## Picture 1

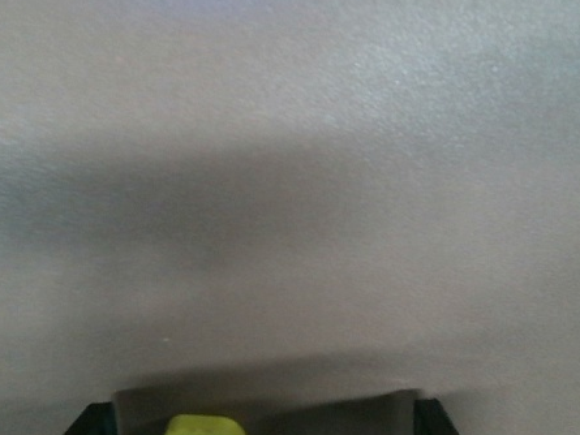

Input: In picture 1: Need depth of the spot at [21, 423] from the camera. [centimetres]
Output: 14.9
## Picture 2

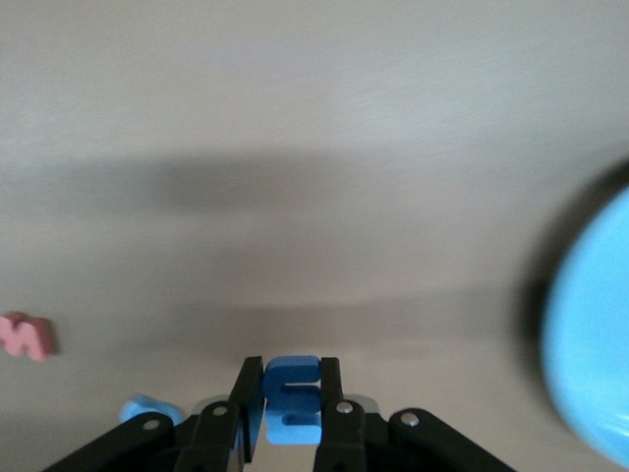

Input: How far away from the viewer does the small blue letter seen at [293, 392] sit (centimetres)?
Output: 14.8
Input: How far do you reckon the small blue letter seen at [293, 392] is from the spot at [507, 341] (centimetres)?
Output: 14.4
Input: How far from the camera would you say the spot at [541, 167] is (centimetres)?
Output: 20.0
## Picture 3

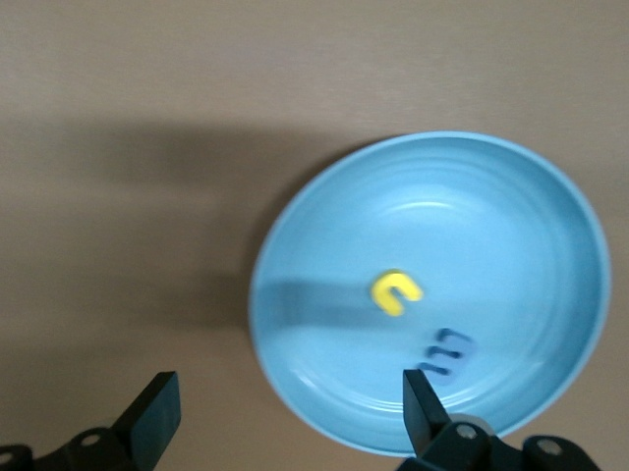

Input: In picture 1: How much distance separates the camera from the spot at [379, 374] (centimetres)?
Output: 14.7
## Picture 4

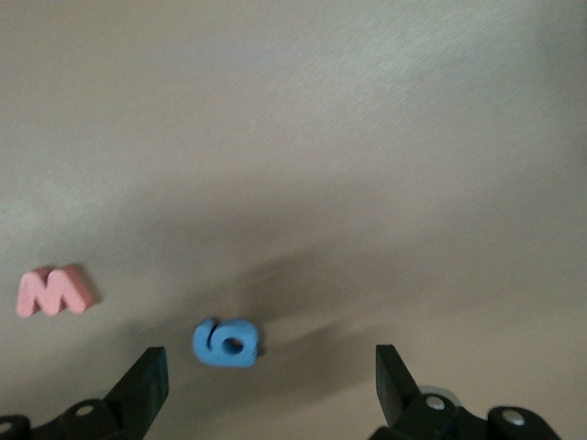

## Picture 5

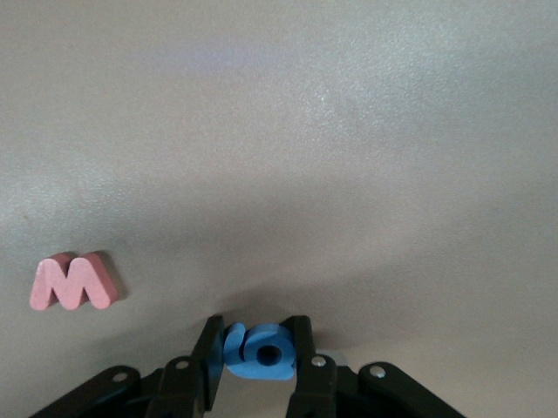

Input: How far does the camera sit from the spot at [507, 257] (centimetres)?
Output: 15.1
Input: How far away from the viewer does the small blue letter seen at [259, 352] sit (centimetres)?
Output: 14.8
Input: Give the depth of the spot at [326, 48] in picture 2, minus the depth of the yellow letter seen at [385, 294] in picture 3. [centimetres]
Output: -3.1
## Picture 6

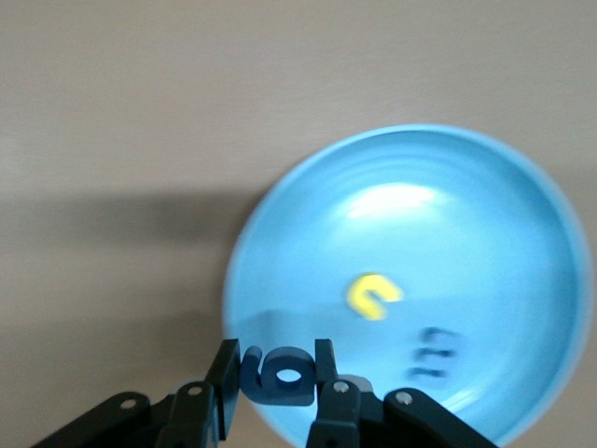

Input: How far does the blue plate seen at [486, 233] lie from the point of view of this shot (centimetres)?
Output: 20.8
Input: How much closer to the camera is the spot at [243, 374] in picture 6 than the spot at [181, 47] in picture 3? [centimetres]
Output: 4.7
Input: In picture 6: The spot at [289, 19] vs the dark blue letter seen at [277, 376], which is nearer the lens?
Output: dark blue letter seen at [277, 376]
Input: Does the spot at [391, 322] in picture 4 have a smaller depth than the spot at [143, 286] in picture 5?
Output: No.
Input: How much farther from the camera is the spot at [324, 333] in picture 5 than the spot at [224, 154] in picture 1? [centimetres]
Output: 2.1
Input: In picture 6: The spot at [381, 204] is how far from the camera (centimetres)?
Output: 20.3
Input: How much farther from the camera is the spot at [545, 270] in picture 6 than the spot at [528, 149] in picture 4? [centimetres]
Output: 3.1
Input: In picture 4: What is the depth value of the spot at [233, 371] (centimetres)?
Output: 19.6
